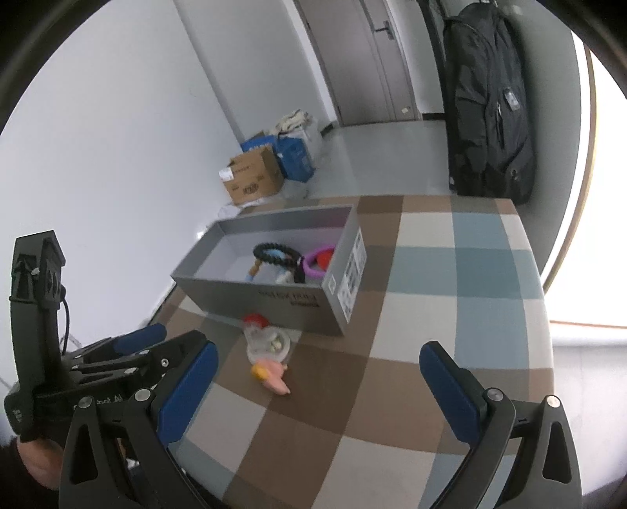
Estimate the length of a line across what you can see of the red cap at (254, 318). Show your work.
True size: about 2.4 cm
Endpoints: (244, 316), (269, 323)
Size in the image = sqrt((269 - 244)^2 + (323 - 316)^2) = 26 px
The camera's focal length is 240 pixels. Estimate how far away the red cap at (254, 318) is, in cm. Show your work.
Distance = focal length * true size / size in the image = 240 * 2.4 / 26 = 22.2 cm
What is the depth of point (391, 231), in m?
0.262
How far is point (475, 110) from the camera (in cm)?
27.1
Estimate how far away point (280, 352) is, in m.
0.191
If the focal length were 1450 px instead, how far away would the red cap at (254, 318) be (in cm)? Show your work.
Distance = focal length * true size / size in the image = 1450 * 2.4 / 26 = 133.8 cm
